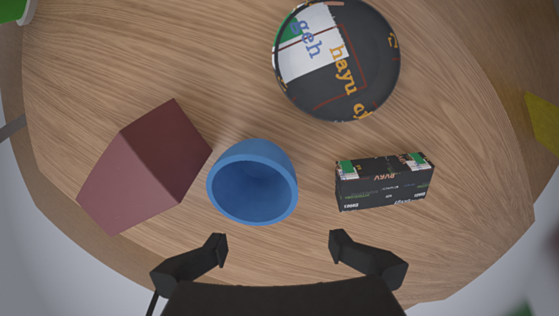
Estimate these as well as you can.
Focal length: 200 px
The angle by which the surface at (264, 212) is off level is 86°.
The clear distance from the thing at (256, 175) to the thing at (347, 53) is 3 cm.
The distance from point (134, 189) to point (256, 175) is 12 cm.
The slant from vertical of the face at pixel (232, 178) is 19°.
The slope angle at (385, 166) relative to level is 90°.
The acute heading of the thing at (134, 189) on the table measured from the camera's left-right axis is 30°.
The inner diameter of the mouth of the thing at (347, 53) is 10 cm.
